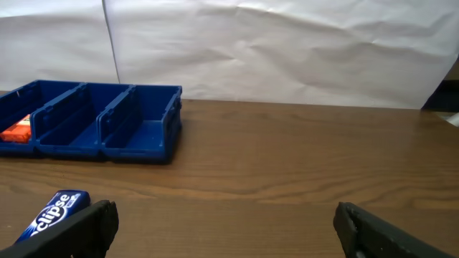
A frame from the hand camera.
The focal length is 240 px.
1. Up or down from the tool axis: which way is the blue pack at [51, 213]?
Down.
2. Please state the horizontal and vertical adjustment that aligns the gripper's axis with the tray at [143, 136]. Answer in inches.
Left 6.6 inches; down 5.9 inches.
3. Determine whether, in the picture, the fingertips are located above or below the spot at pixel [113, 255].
Above.
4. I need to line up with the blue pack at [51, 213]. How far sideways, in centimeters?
Left 19.9 centimeters.
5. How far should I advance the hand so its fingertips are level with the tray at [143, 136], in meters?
0.316 meters.
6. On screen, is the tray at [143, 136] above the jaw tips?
Yes.
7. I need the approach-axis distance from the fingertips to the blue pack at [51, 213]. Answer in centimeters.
10.8 centimeters.
